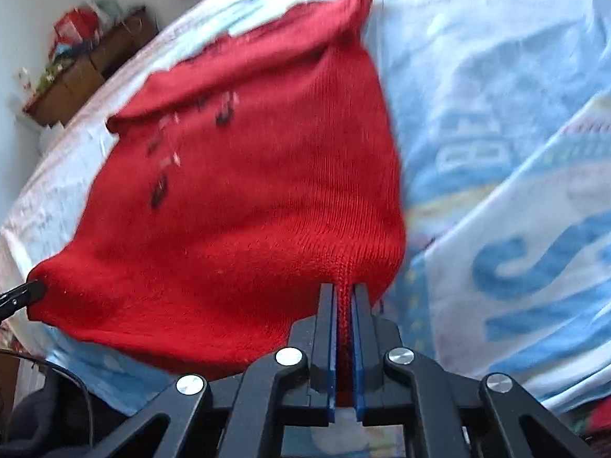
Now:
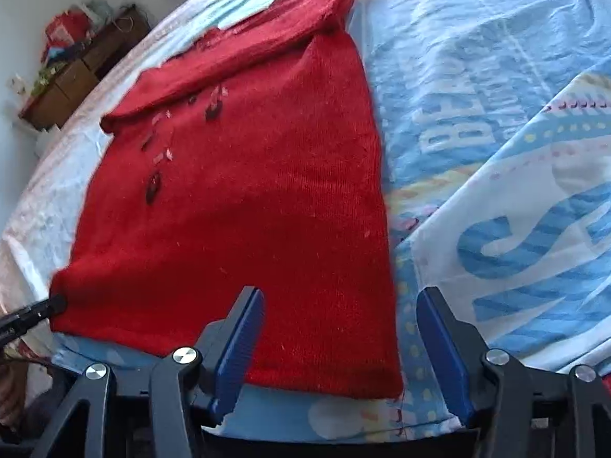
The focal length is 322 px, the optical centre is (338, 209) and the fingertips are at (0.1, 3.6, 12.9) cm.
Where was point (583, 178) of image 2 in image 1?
[597, 201]
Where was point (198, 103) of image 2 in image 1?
[208, 108]
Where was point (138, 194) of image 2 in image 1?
[142, 198]
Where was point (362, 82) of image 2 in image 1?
[379, 96]
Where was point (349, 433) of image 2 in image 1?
[354, 448]
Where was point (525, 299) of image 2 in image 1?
[537, 319]
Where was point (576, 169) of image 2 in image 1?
[590, 191]
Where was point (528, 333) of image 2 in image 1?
[537, 351]
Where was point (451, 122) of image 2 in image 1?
[468, 141]
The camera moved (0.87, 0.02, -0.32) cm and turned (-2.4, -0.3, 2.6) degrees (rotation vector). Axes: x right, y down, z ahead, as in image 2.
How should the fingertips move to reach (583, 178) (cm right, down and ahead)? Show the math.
In image 1: (597, 201)
Lens distortion: too large to triangulate
Depth by eye ≈ 12.8 cm
Right of the camera ≈ 12.5 cm
Down from the camera ≈ -1.6 cm
From the fingertips = (right, down, depth) − fingertips = (12.5, -1.6, 12.8) − (0.1, 3.6, 12.9) = (12.4, -5.2, -0.1) cm
Would closing now pinch that exact spot? no
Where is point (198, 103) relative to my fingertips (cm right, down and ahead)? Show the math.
In image 1: (208, 108)
Lens distortion: too large to triangulate
Depth by eye ≈ 29.5 cm
Right of the camera ≈ -14.3 cm
Down from the camera ≈ -10.9 cm
From the fingertips = (right, down, depth) − fingertips = (-14.3, -10.9, 29.5) − (0.1, 3.6, 12.9) = (-14.4, -14.5, 16.6) cm
Would closing now pinch that exact spot? no
